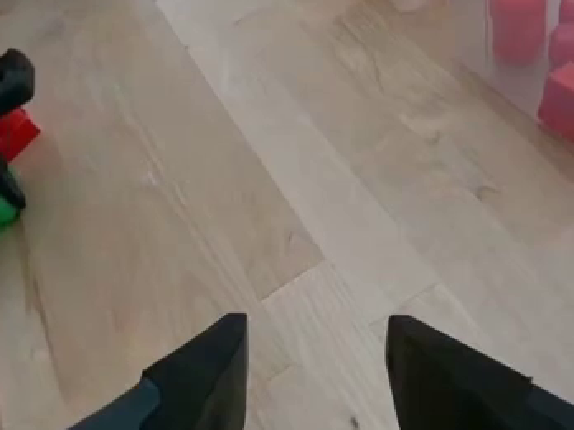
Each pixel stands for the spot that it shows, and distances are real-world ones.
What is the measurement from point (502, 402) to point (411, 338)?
0.082 ft

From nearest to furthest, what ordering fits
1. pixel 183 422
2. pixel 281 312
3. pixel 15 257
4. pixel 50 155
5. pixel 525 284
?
pixel 183 422 < pixel 525 284 < pixel 281 312 < pixel 15 257 < pixel 50 155

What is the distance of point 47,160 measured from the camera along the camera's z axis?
1.513 feet

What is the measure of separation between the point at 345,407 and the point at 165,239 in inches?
6.84

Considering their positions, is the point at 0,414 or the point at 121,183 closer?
the point at 0,414

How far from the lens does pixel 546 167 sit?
32.0 centimetres

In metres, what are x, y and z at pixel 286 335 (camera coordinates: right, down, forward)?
(-0.001, 0.071, 0.310)

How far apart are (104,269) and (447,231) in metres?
0.235

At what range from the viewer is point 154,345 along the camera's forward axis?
1.091 ft

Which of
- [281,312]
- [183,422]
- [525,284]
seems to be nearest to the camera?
[183,422]

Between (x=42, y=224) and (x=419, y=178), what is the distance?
0.293m

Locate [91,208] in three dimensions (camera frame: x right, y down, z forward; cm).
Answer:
(-15.3, -0.5, 41.3)

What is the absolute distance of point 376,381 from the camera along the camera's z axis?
0.924ft

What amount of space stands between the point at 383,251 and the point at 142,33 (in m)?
0.340

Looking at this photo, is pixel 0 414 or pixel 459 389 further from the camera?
pixel 0 414

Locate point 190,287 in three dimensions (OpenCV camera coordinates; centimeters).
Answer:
(-6.4, 4.8, 34.8)

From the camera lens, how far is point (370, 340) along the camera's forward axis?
295 millimetres

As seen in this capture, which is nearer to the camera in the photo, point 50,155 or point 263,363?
point 263,363

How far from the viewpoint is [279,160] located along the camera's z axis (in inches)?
15.03

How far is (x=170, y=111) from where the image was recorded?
17.53 inches

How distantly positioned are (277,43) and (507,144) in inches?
8.17

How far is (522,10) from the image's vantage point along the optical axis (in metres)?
0.282

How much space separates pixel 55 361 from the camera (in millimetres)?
347
